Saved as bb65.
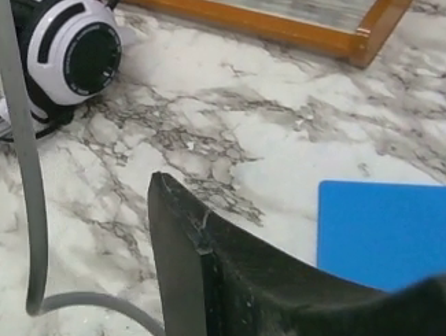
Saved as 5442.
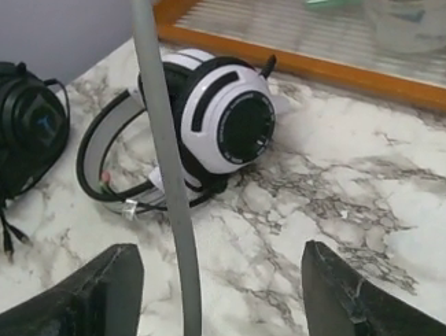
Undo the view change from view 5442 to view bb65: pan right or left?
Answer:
left
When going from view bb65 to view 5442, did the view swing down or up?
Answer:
up
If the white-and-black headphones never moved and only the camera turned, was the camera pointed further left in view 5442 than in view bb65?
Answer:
yes
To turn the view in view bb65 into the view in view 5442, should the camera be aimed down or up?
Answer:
up
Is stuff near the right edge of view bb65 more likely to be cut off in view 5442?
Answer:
yes
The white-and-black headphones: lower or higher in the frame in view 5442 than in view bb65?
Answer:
lower
